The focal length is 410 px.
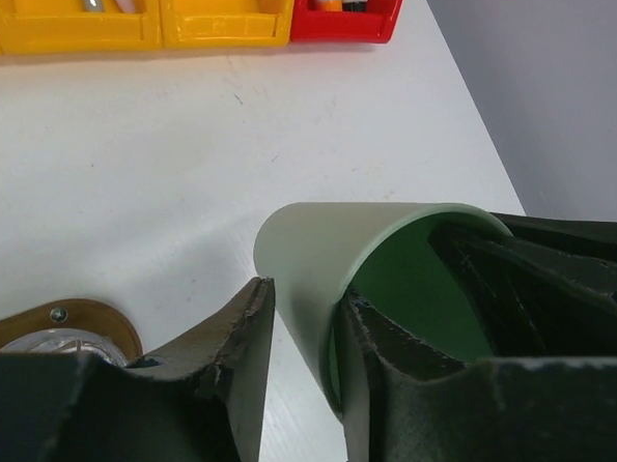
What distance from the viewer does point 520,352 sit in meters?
0.140

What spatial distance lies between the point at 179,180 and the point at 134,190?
0.132 feet

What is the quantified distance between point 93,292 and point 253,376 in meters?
0.287

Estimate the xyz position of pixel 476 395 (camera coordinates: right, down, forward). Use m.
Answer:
(0.013, 0.013, 0.032)

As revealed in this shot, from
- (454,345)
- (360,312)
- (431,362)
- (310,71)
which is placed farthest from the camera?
(310,71)

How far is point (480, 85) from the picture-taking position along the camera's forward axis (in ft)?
1.782

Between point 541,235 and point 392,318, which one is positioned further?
point 392,318

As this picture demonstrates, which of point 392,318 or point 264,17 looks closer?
point 392,318

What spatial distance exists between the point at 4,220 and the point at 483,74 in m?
0.559

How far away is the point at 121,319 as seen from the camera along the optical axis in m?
0.317

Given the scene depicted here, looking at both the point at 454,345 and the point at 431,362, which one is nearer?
the point at 431,362

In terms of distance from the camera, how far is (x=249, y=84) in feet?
1.343

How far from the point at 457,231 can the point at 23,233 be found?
1.078 feet

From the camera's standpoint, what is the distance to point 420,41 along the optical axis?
0.503 meters

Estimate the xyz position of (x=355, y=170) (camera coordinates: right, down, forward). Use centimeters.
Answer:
(5.0, -6.5, 44.3)

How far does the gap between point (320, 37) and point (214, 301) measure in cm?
28.1

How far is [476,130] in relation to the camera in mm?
518

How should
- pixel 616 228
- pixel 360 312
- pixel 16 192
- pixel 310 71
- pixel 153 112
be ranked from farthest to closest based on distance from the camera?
pixel 310 71, pixel 153 112, pixel 16 192, pixel 616 228, pixel 360 312

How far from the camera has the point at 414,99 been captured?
48.7 centimetres

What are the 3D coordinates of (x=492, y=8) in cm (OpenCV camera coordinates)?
(22.5, -27.2, 50.0)

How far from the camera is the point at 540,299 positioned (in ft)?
0.416

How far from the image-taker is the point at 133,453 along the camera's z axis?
0.039 metres

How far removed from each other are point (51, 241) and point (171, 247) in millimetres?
95
